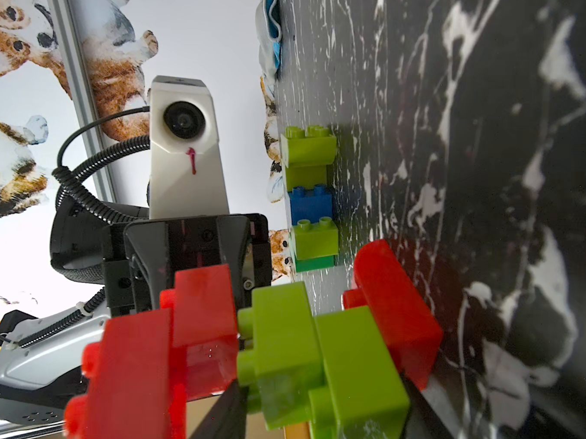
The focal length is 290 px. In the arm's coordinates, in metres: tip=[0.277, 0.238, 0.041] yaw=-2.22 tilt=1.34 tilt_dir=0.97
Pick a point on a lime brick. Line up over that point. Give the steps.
Lime brick: pixel (360, 405)
Spot straight below the gripper: (325, 393)
Error right in the image ~ 0.016 m
Error up in the image ~ 0.020 m, ignoring height (the point only appears below the landing spot because of the viewpoint)
Image right, in the arm's axes = (cos(yaw), sin(yaw)) = (cos(-2.22), sin(-2.22)) = (-0.605, -0.797)
Image up, in the arm's axes = (-sin(yaw), cos(yaw)) = (0.797, -0.605)
Move = error right * image right + error up * image up = 0.016 * (-0.605, -0.797) + 0.020 * (0.797, -0.605) = (0.006, -0.025) m
Goal = tip + move = (0.277, 0.238) + (0.006, -0.025) = (0.283, 0.213) m
Distance to move = sqrt(0.006**2 + (-0.025)**2) = 0.026 m
Lined up before the move (within 0.02 m)? 0.026 >= 0.02, so no
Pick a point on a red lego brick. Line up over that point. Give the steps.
Red lego brick: pixel (409, 326)
Spot straight below the gripper: (325, 393)
Error right in the image ~ 0.000 m
Error up in the image ~ 0.023 m
Image right, in the arm's axes = (cos(yaw), sin(yaw)) = (cos(-2.22), sin(-2.22)) = (-0.605, -0.797)
Image up, in the arm's axes = (-sin(yaw), cos(yaw)) = (0.797, -0.605)
Move = error right * image right + error up * image up = 0.000 * (-0.605, -0.797) + 0.023 * (0.797, -0.605) = (0.018, -0.014) m
Goal = tip + move = (0.277, 0.238) + (0.018, -0.014) = (0.295, 0.224) m
Distance to move = sqrt(0.018**2 + (-0.014)**2) = 0.023 m
Lined up before the move (within 0.02 m)? 0.023 >= 0.02, so no
